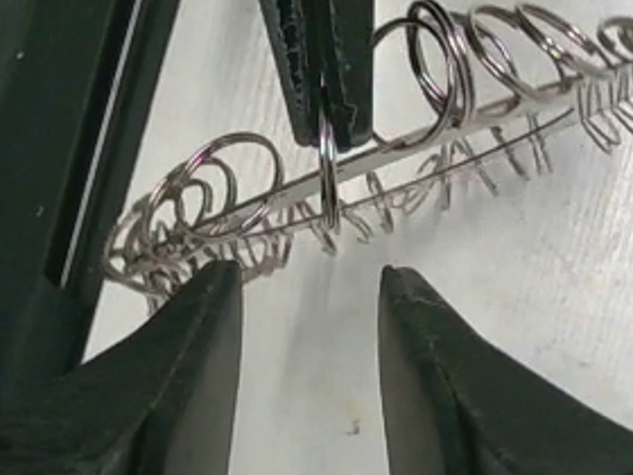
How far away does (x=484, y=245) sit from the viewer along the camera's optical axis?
1.034 feet

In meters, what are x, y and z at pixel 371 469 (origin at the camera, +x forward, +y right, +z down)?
(0.320, 0.020, 0.081)

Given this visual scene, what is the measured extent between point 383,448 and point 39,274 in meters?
0.148

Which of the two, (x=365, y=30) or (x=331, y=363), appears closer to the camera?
(x=365, y=30)

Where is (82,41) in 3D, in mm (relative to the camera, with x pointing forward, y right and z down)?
(349, -93, -78)

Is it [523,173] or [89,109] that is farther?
[89,109]

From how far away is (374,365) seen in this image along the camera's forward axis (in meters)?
0.321

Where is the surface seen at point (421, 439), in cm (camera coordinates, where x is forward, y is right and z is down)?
(9.4, 1.1, 2.1)

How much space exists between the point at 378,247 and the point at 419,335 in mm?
212

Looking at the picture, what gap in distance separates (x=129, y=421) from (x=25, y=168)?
0.944 ft

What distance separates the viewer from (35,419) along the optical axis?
85 mm

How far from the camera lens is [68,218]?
1.148 feet

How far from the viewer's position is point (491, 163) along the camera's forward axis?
0.316 m

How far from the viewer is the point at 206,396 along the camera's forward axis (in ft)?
0.353

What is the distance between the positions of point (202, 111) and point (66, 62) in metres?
0.061

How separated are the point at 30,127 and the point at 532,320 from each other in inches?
8.09

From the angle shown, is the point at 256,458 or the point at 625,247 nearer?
the point at 625,247

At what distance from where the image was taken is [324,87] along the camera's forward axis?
5.43 inches

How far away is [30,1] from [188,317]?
10.88 inches

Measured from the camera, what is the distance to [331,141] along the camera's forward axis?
0.145 metres

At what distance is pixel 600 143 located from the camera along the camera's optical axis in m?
0.307

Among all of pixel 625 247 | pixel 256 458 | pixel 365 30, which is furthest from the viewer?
pixel 256 458

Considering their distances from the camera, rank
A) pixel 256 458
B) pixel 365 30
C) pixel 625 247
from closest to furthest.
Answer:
pixel 365 30
pixel 625 247
pixel 256 458
